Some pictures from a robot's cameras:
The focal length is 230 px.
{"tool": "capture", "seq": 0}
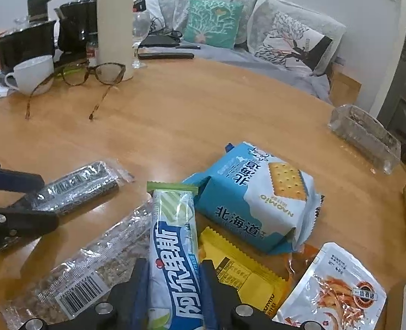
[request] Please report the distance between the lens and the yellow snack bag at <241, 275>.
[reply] 124 mm
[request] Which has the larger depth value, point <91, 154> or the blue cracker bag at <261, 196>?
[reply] point <91, 154>
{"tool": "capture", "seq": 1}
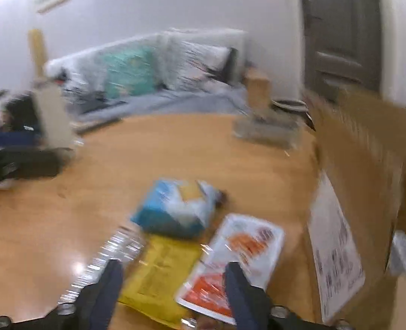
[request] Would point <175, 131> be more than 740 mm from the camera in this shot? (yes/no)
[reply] no
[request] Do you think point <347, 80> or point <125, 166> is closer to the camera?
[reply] point <125, 166>
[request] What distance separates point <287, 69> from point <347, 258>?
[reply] 1826 mm
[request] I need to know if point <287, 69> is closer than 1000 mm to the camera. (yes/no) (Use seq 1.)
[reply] no
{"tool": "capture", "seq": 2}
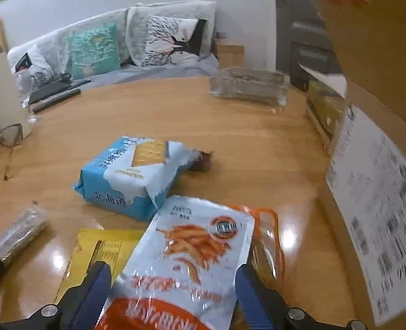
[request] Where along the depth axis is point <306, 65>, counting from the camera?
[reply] 1824 mm
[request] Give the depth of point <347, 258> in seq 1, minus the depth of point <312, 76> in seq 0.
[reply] -1073 mm
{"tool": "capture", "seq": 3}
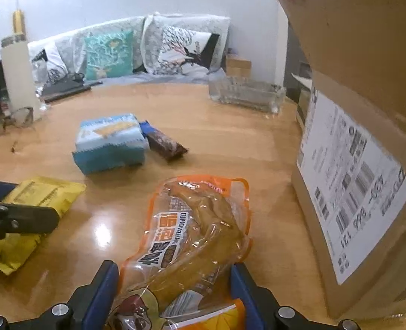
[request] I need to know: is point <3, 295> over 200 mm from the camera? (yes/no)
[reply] no
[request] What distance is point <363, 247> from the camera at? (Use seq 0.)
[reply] 180 mm
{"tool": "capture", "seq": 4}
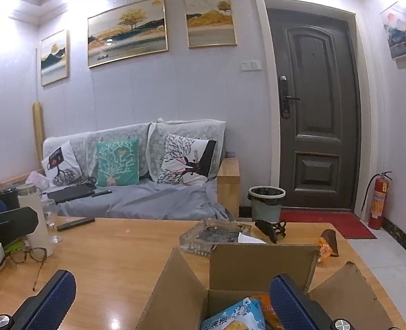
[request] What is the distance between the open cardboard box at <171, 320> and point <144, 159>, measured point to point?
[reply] 1704 mm
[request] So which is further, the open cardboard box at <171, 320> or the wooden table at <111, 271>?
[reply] the wooden table
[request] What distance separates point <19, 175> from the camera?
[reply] 1755 mm
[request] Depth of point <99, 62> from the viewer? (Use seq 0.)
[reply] 377 mm
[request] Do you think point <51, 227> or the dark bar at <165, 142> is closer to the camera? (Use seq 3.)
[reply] point <51, 227>
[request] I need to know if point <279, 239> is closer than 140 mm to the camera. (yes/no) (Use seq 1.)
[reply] no
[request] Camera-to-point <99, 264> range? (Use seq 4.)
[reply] 479 mm
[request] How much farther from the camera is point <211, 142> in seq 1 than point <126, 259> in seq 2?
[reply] 396 mm
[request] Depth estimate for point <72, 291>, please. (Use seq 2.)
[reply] 71 mm
